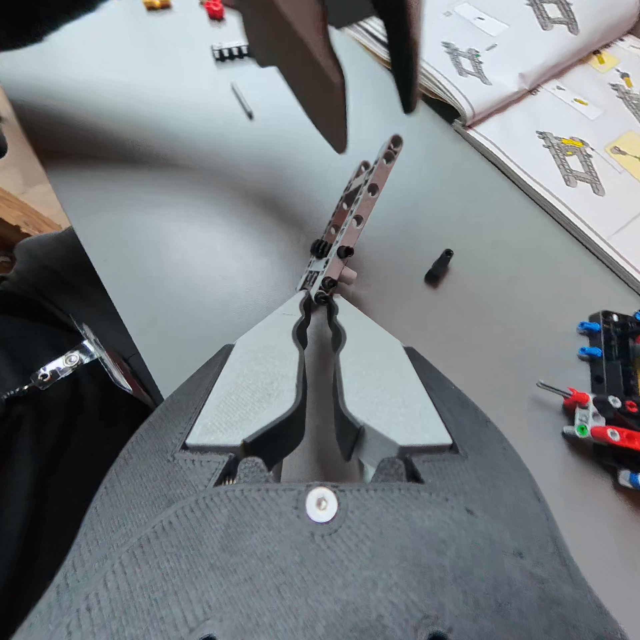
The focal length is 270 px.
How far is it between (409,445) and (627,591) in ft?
0.585

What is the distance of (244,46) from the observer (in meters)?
0.228

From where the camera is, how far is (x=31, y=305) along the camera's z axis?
0.276 meters

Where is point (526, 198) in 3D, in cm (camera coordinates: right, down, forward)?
(14.9, -8.8, 19.4)

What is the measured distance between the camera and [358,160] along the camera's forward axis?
0.204 metres

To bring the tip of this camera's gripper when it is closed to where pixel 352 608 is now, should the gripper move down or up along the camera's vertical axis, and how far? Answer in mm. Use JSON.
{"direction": "down", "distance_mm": 55}

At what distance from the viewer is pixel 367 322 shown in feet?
0.358

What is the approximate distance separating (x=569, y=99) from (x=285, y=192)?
0.237 m

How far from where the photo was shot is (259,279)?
0.178 m

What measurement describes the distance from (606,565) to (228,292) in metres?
0.251

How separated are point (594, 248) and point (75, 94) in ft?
1.349

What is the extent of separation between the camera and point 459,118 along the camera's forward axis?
0.206 meters

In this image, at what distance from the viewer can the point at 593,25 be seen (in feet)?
0.701

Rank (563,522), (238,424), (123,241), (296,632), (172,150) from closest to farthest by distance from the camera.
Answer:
(296,632) → (238,424) → (563,522) → (123,241) → (172,150)

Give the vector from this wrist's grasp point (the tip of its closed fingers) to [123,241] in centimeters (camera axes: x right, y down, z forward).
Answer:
(-13.5, -4.0, 3.2)

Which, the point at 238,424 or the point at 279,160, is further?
the point at 279,160

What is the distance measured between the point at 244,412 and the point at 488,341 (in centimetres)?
15.6

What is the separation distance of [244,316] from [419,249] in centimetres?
12.5

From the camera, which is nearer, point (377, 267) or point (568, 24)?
point (377, 267)

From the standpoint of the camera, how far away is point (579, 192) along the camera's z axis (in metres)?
0.189

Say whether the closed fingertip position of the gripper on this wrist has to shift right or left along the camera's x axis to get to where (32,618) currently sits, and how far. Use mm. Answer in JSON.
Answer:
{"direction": "left", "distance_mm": 43}

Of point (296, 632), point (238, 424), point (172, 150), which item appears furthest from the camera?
point (172, 150)

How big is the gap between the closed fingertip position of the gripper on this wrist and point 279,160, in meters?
0.123

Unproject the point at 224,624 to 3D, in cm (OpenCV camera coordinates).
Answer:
(-1.3, 4.2, 3.7)

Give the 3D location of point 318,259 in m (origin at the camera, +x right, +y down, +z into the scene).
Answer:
(-0.001, -0.034, 0.151)

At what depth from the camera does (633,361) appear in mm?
155

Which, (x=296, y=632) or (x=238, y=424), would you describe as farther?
(x=238, y=424)
